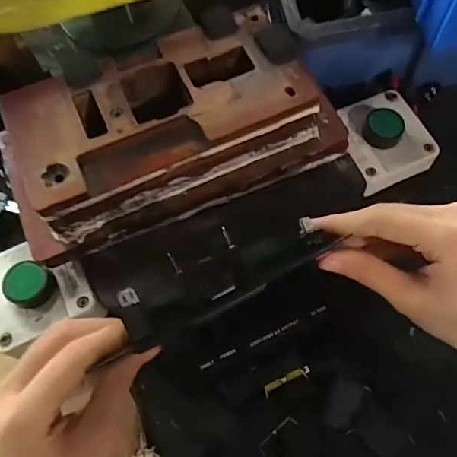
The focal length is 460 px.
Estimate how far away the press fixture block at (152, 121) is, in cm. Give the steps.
Edges: (10, 186), (312, 78)
Real size: about 20.7 cm
Size in pixels = sqrt((312 - 10)^2 + (186 - 78)^2) = 321 px
Depth = focal length * real size / size in pixels = 460 * 20.7 / 321 = 29.7 cm
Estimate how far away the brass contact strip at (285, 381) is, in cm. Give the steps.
Edges: (264, 392), (309, 369)
Real size: about 3.4 cm
Size in pixels = sqrt((309 - 264)^2 + (392 - 369)^2) = 51 px
Depth = focal length * real size / size in pixels = 460 * 3.4 / 51 = 30.7 cm
